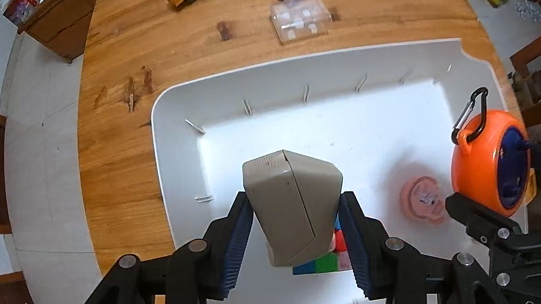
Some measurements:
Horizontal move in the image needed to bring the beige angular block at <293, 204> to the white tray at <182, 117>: left.
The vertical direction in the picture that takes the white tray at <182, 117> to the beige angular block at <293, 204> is down.
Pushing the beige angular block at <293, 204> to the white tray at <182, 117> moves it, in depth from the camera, farther
